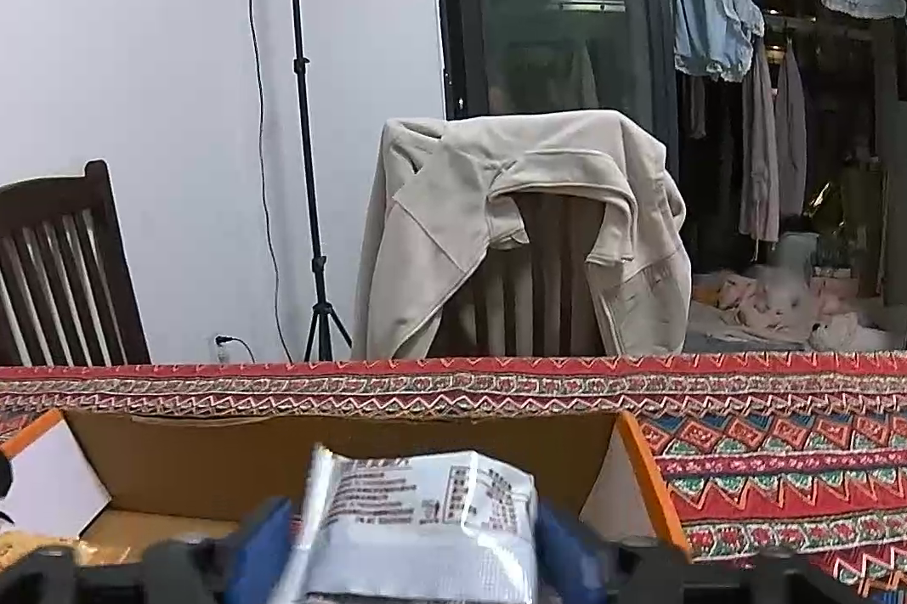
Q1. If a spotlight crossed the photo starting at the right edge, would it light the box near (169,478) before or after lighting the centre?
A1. After.

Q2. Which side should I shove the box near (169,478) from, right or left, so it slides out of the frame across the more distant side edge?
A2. Left.

